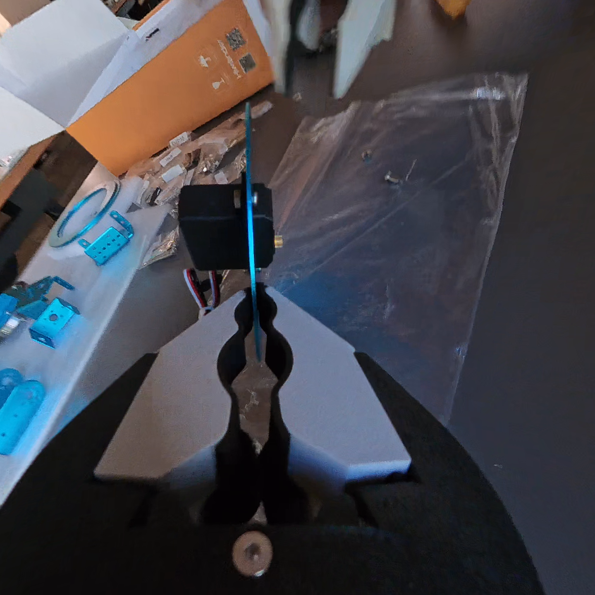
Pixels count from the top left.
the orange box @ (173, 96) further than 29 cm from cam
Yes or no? yes
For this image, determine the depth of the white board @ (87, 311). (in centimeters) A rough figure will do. 32 cm
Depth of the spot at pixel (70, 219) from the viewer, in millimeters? 443 mm
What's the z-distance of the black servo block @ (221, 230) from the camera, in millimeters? 142 mm
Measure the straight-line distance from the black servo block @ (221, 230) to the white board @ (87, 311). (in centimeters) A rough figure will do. 26 cm
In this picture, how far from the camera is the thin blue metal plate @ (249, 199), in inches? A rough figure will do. 5 in
